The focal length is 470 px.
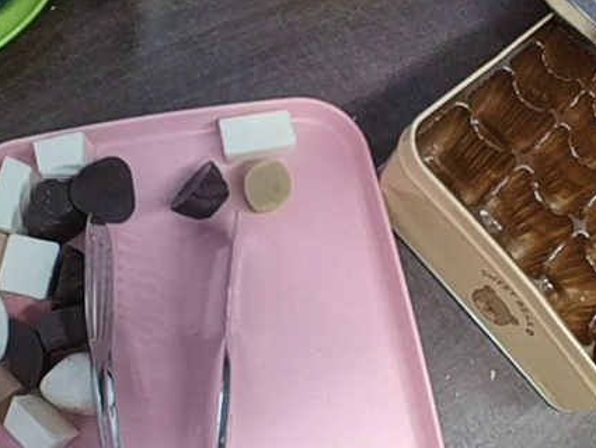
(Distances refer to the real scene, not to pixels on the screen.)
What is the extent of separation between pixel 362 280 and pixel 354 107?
0.10m

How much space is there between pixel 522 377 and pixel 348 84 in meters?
0.20

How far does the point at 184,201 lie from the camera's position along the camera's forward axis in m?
0.21

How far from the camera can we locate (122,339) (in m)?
0.21

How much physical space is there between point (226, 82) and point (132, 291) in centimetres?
12.8

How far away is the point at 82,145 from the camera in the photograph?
0.21 m

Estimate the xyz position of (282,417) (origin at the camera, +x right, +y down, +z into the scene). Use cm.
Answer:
(-0.7, 8.9, 20.5)

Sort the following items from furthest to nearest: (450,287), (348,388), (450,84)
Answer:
(450,84) → (450,287) → (348,388)

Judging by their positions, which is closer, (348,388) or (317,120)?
(348,388)

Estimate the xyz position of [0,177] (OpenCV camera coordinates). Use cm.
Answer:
(-14.6, -2.3, 20.0)

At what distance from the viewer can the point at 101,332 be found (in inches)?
7.36

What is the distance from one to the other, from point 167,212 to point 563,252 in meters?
0.20

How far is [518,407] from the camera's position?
0.22 m

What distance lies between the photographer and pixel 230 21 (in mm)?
276

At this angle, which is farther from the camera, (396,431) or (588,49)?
(588,49)

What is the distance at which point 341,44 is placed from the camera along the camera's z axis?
11.09 inches

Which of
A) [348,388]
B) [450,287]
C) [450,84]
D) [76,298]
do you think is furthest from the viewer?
[450,84]

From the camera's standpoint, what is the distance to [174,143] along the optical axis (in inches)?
9.42

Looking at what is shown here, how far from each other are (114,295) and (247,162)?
9.4cm

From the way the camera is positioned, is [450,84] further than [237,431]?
Yes

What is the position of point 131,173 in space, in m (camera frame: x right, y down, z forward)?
(-0.079, -0.024, 0.214)

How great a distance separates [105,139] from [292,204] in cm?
10.4

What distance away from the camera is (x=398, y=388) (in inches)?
8.51
